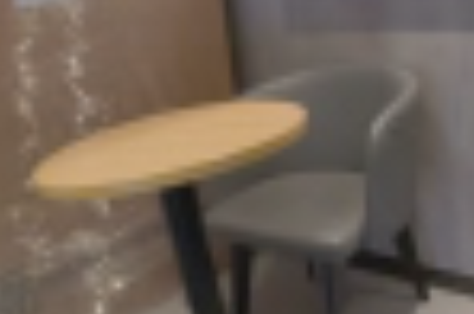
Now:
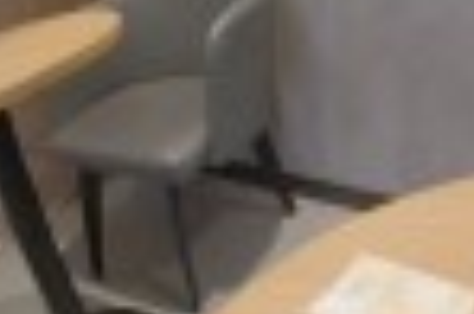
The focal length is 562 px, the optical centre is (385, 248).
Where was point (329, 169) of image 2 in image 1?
[461, 261]
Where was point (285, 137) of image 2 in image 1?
[421, 233]
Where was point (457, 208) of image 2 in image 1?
out of view
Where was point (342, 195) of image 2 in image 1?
[470, 285]
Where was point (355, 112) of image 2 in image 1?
out of view
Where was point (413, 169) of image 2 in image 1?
out of view
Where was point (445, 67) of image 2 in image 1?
out of view
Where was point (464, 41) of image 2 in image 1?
out of view
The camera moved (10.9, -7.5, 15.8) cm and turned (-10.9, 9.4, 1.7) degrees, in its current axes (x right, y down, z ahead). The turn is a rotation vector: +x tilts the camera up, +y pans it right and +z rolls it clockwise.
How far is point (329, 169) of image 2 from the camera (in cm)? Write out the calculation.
Same point in image 1: (461, 261)
Lens distortion: small
Without the rotation = (461, 261) rotated by (10.9, -9.4, -1.7) degrees = (367, 152)
Disparity in x = 367 − 329 = 38 px
Pixels from centre = 367 − 385 = -18 px
Depth = (focal length × move right − pixels from centre × move ahead) ÷ disparity = (562 × 10.9 − (-18) × 15.8) ÷ 38 = (6125.8 − (-284.4)) ÷ 38 = 6410.2 ÷ 38 = 168.7 cm
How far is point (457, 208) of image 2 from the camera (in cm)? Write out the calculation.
Same point in image 1: out of view, so can't triangulate
Depth ≈ 33.7 cm
